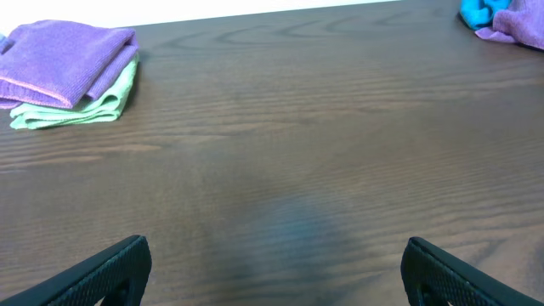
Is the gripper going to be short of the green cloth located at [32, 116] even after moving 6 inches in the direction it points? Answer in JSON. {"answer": true}
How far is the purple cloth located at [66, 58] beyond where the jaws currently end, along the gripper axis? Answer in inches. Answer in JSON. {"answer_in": 10.8}
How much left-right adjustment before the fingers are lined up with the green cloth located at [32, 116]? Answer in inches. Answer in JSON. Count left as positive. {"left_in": 10.8}
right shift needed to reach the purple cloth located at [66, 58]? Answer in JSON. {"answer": false}
